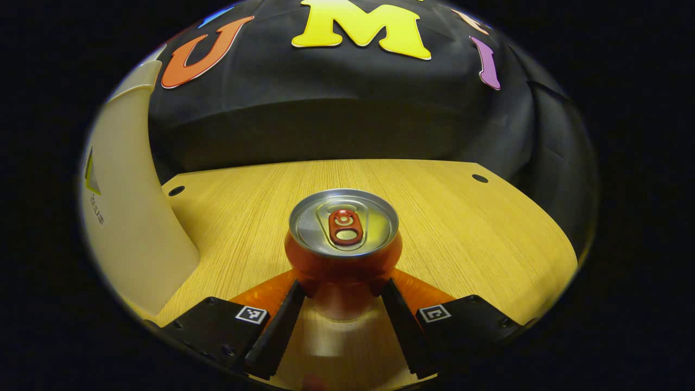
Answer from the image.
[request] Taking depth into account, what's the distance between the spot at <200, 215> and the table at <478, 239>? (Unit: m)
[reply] 0.480 m
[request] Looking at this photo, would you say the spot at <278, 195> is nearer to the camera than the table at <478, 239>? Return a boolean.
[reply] false
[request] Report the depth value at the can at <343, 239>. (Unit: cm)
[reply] 8.5 cm
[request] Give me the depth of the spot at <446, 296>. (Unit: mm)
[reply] 84 mm
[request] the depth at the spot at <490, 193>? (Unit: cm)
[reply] 34.0 cm
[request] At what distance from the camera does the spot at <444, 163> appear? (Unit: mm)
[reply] 477 mm
